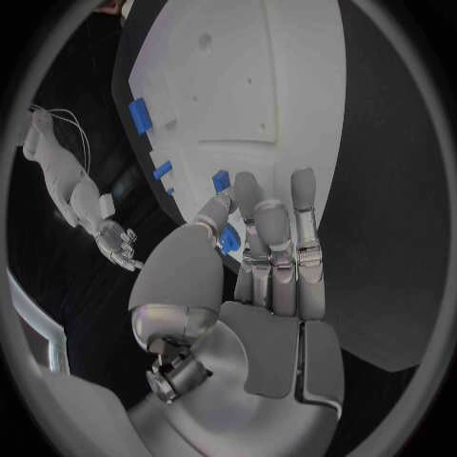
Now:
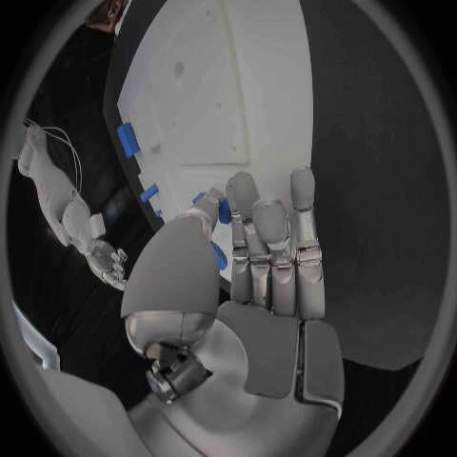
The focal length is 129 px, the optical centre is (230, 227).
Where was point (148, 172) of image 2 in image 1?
[160, 150]
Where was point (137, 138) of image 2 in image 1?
[150, 114]
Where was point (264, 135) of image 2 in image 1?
[294, 116]
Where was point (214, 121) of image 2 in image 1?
[242, 96]
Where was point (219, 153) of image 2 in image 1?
[245, 130]
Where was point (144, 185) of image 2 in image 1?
[155, 163]
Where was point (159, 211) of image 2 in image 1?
[171, 190]
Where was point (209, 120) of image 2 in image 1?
[237, 95]
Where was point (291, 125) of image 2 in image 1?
[324, 110]
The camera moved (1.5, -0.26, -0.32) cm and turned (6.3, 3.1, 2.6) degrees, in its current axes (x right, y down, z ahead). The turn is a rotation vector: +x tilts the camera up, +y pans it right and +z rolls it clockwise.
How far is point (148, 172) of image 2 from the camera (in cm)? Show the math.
In image 1: (160, 150)
Lens distortion: too large to triangulate
Estimated depth: about 23.9 cm
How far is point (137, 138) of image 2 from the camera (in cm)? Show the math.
In image 1: (150, 114)
Lens distortion: too large to triangulate
Estimated depth: about 19.1 cm
